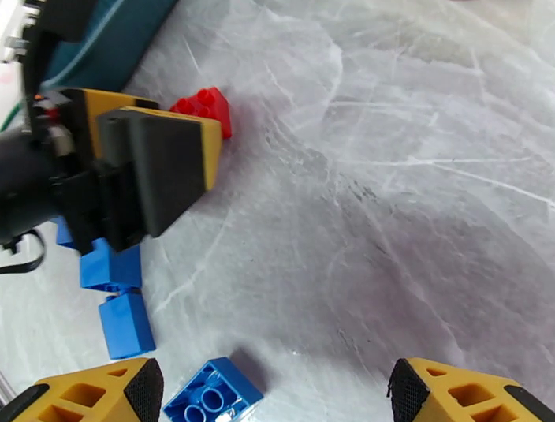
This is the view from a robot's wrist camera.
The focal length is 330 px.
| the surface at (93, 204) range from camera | 0.132 metres |
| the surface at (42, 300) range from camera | 0.239 metres |
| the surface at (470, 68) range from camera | 0.171 metres |
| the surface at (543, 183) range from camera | 0.139 metres |
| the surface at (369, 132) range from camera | 0.182 metres |
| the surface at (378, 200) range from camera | 0.170 metres |
